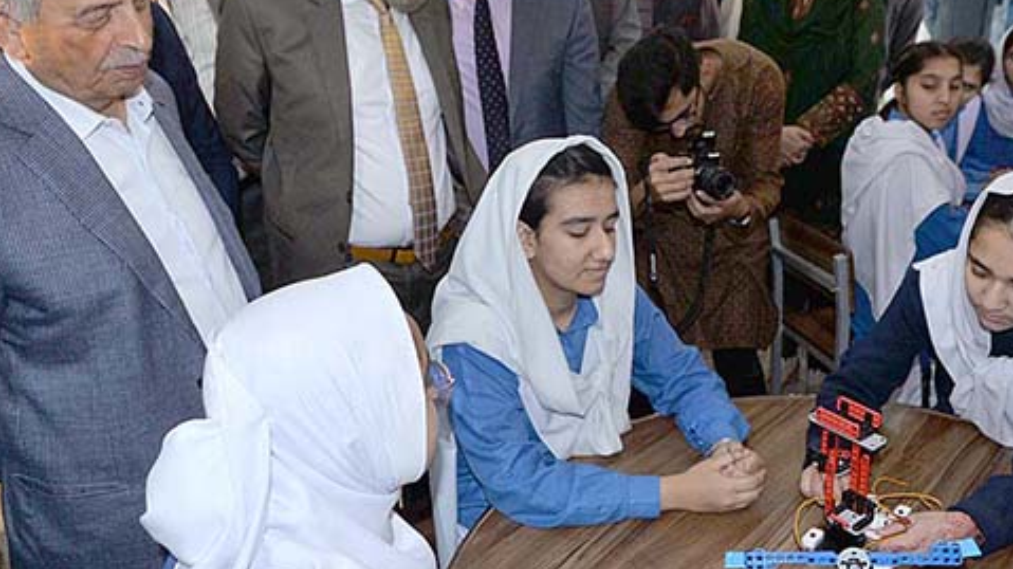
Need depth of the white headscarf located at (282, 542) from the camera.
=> 102.6 cm
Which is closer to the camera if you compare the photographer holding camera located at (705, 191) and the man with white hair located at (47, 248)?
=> the man with white hair
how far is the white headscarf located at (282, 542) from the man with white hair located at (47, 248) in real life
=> 53.2 cm
